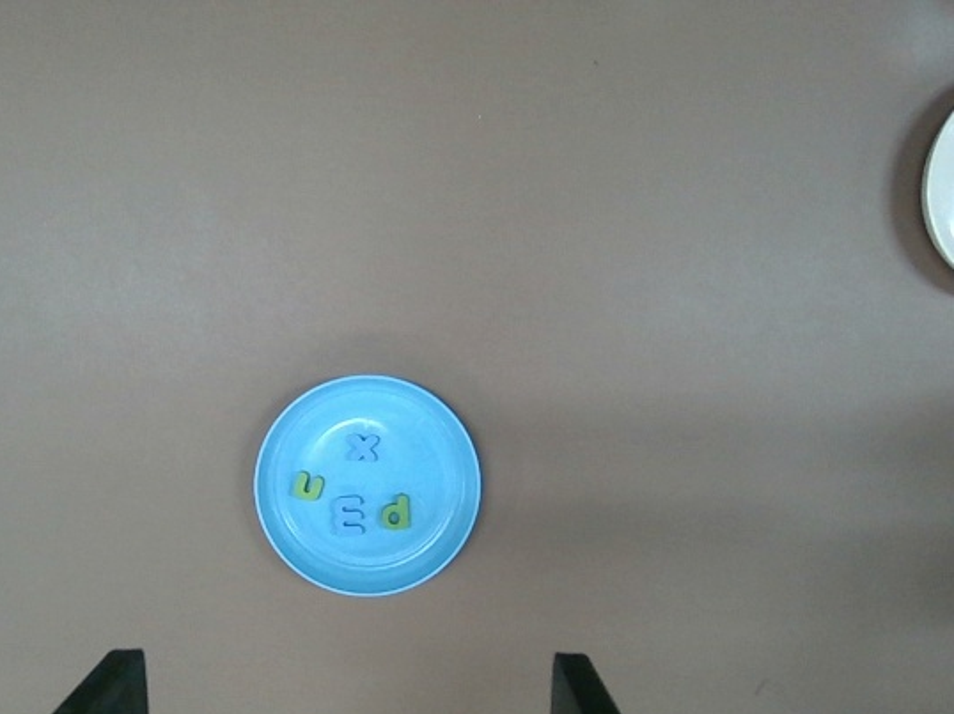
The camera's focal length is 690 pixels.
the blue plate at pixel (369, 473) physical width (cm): 20.0
